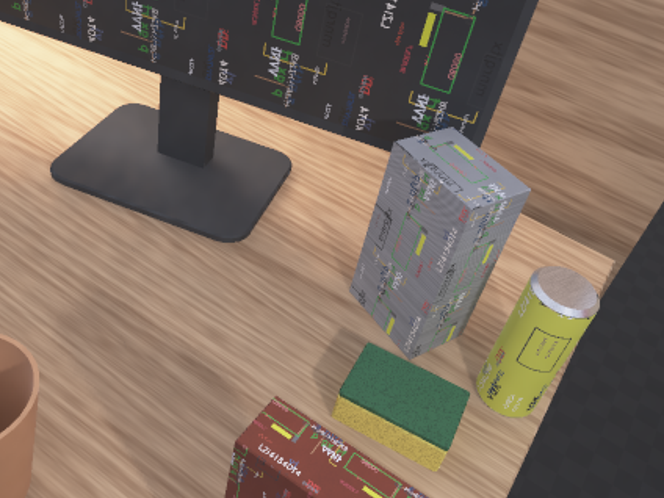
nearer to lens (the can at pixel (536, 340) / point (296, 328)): The can at pixel (536, 340).
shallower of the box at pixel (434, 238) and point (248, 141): The box at pixel (434, 238).
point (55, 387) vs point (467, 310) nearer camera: Point (55, 387).
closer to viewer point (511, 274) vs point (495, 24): Point (495, 24).
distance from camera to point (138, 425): 51.1cm.
